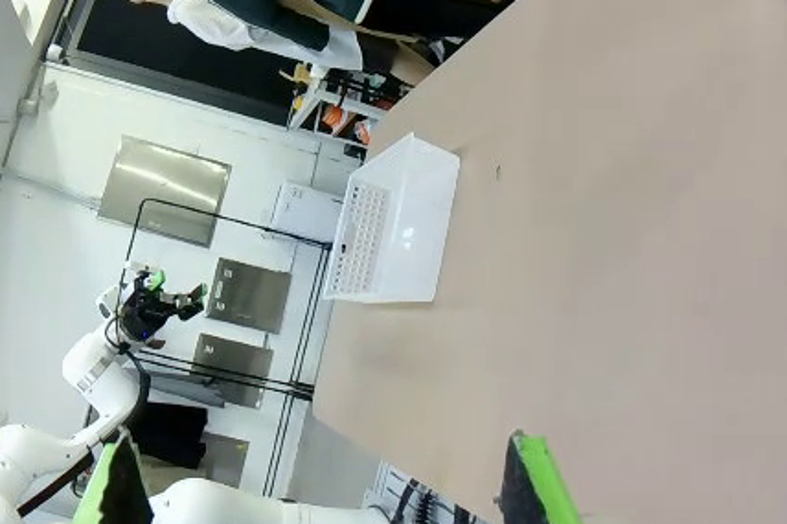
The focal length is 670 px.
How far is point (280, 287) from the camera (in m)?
4.27
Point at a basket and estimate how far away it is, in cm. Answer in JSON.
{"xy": [359, 241], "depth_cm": 101.7}
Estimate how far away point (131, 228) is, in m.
4.09
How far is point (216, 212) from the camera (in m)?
4.25
